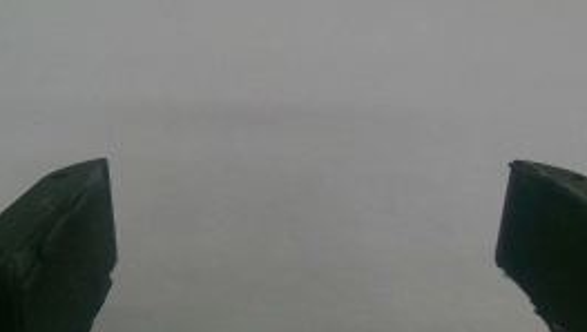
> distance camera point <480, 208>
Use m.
About 0.157 meters.
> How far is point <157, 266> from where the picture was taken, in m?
Estimated at 0.131 meters.
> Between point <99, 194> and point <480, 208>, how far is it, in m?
Roughly 0.119 meters in a straight line.
